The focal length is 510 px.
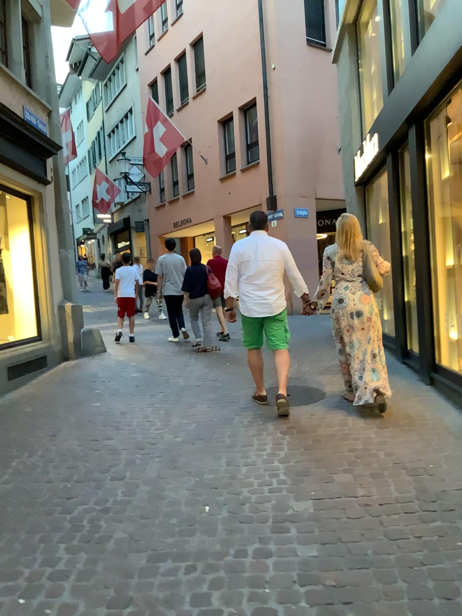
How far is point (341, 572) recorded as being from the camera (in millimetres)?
2191

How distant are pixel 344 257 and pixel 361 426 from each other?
1.41 m

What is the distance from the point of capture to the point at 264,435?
392 centimetres

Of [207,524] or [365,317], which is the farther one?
[365,317]

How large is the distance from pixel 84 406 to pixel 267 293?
2092mm

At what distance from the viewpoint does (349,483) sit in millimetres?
2996

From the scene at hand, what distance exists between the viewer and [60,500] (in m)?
3.02

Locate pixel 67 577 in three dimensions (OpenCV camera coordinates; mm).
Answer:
(-726, 1233, 2287)

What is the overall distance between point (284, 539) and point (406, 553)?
562mm

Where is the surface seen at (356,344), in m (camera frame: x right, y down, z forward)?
(1.06, 0.36, 4.30)

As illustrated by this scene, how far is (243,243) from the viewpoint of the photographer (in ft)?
15.0

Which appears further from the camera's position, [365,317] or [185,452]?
[365,317]

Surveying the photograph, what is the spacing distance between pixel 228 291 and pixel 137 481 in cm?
194

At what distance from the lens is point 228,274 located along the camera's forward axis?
462cm

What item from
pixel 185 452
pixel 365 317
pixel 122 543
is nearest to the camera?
pixel 122 543

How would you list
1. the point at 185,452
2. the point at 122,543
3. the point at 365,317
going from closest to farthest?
the point at 122,543
the point at 185,452
the point at 365,317

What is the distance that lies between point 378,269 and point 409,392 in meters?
1.20

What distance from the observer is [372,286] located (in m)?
4.33

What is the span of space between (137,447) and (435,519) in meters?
2.14

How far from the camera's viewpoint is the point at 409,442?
3.54 meters

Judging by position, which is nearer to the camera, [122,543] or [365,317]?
[122,543]

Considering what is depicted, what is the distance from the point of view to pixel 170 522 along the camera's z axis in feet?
8.89

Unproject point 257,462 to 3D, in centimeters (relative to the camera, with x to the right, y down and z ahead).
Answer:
(18, 107, 342)
